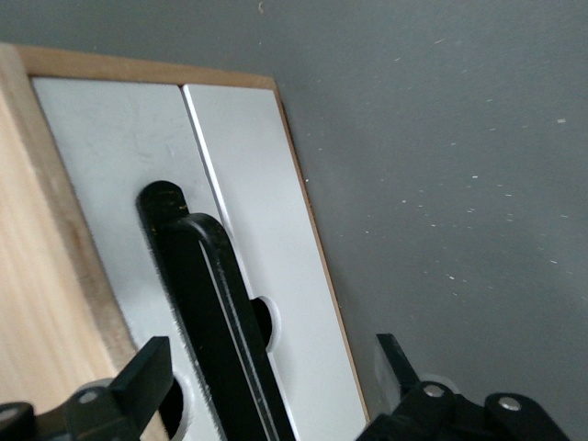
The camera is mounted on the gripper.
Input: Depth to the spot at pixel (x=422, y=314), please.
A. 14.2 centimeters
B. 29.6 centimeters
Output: B
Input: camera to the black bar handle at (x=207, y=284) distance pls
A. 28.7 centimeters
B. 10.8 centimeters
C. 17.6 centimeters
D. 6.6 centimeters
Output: C
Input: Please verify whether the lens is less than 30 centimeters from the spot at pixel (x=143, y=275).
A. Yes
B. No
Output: A
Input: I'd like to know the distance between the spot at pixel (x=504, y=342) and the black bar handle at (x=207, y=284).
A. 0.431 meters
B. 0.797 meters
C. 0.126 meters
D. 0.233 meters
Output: D
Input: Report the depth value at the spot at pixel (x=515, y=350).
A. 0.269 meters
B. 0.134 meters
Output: A
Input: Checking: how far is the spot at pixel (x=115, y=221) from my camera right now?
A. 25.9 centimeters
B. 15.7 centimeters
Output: B
